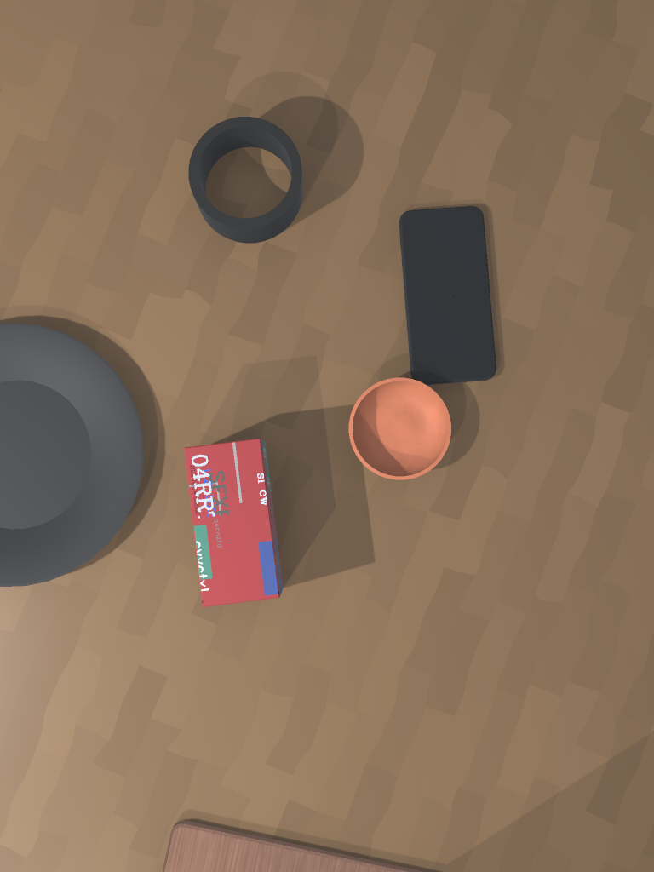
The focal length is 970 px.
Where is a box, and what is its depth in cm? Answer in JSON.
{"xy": [233, 522], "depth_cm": 75.6}
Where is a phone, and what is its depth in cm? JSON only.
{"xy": [447, 295], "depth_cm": 83.0}
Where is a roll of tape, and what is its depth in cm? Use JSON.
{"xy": [230, 141], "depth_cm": 82.3}
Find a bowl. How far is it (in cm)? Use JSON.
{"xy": [399, 428], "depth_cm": 82.8}
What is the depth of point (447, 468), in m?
0.83
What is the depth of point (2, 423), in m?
0.83
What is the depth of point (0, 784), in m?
0.81
